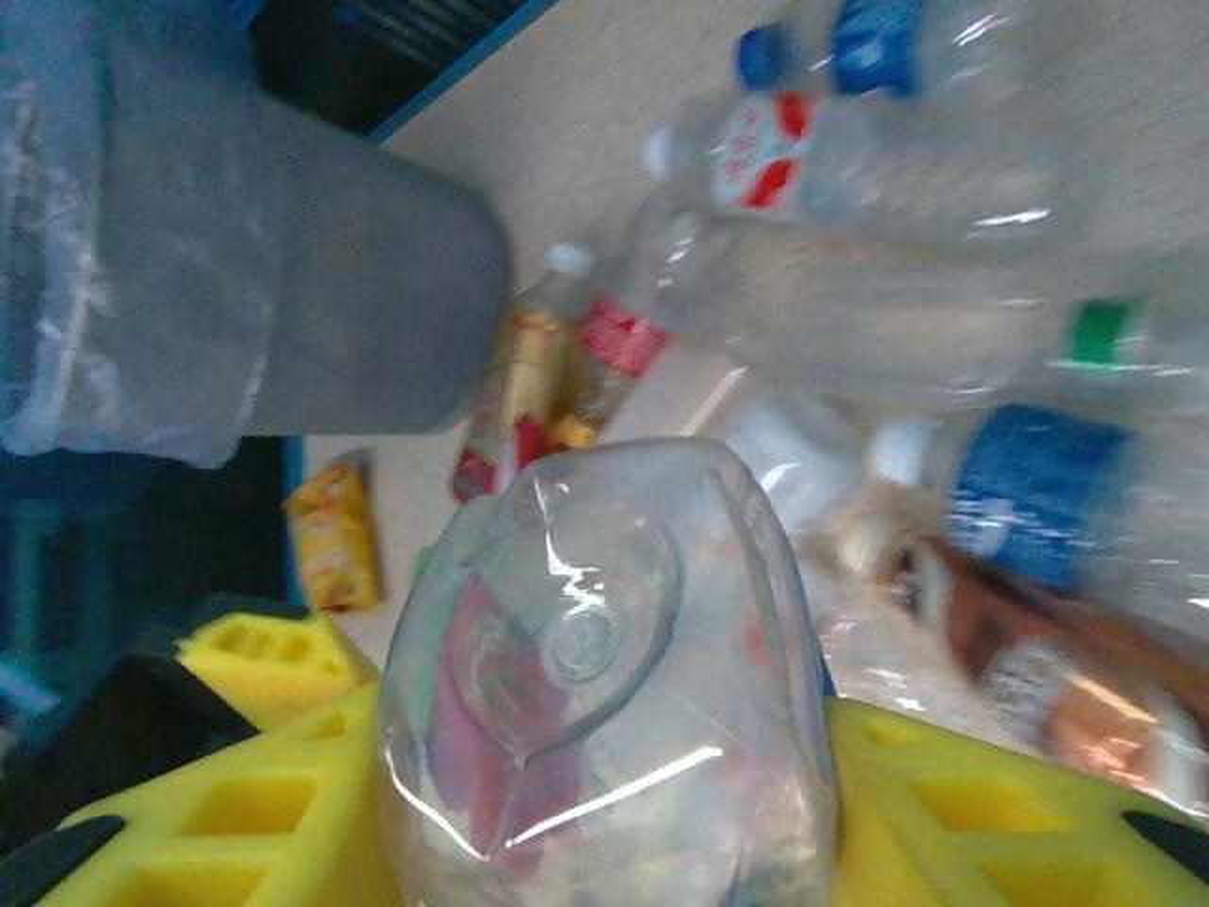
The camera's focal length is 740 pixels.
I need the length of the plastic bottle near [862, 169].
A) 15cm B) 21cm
B
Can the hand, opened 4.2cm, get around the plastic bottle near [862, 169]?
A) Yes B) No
B
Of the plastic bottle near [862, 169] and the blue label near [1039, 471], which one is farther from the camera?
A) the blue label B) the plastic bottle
B
